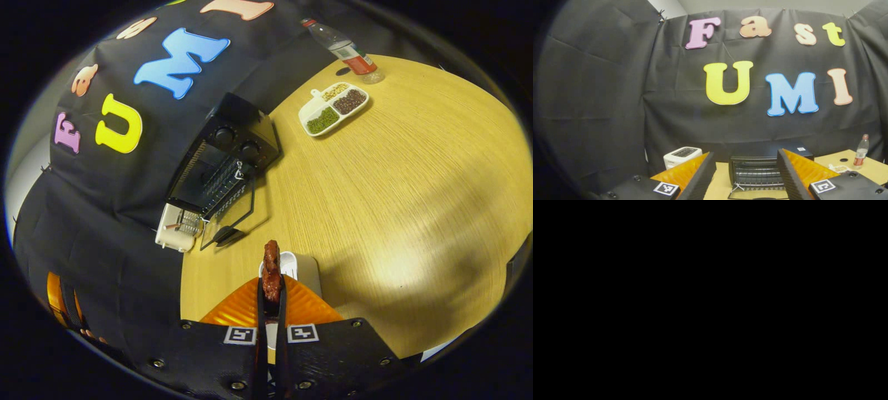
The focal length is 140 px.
The vector from the black electric oven @ x=755, y=168 to pixel x=755, y=151 has a length of 166mm.
The depth of the black electric oven @ x=755, y=168 is 655mm.
The nearer to the camera, of pixel x=723, y=145 and the white toaster @ x=682, y=155, is the white toaster @ x=682, y=155.
Relative to the camera, pixel x=646, y=49 sits at a depth of 1055mm.
When pixel x=737, y=32 and pixel x=773, y=134 are compared by camera distance, the farther is pixel x=737, y=32.
Measured from the camera, pixel x=756, y=46 is 934mm away.
distance from pixel x=737, y=32 to the white toaster @ x=682, y=155 is roughly 1069mm
